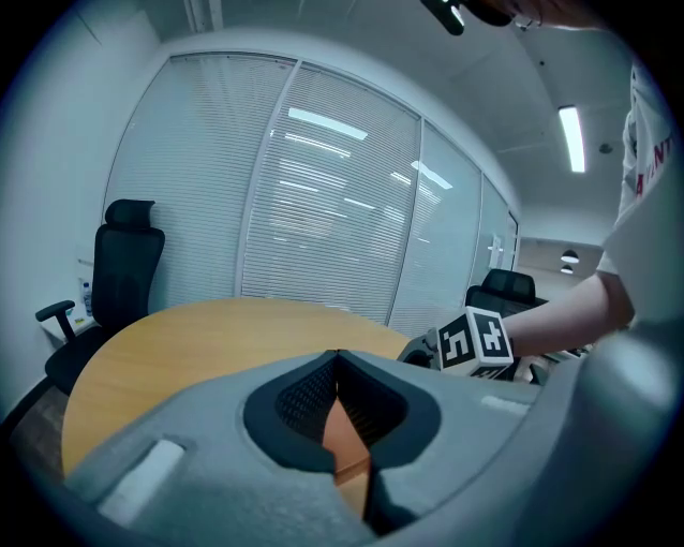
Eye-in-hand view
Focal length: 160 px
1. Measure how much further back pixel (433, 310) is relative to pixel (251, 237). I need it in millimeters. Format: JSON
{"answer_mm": 666}
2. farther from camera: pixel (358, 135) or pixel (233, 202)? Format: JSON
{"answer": "pixel (358, 135)"}
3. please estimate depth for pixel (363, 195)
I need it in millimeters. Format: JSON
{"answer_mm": 1037}
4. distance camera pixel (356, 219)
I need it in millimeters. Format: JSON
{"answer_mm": 1051}
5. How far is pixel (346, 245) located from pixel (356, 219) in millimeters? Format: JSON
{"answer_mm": 187}
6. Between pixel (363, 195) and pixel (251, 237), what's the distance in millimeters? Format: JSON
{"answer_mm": 771}
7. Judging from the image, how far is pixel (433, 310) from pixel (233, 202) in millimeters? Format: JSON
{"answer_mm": 1901}
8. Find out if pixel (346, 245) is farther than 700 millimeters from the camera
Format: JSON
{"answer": true}
